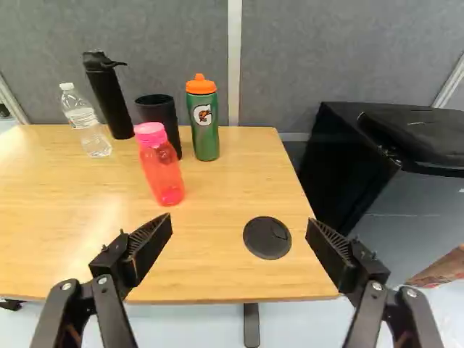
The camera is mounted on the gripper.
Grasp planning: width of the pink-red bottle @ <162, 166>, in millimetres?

Roughly 66 millimetres.

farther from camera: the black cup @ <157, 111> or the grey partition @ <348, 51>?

The grey partition.

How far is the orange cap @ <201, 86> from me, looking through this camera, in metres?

Roughly 0.405 metres.

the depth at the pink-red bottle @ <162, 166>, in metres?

Roughly 0.329 metres.

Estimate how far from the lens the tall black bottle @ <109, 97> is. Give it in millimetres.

Roughly 529 millimetres.

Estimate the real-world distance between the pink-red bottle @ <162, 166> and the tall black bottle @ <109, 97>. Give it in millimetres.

Roughly 396 millimetres.

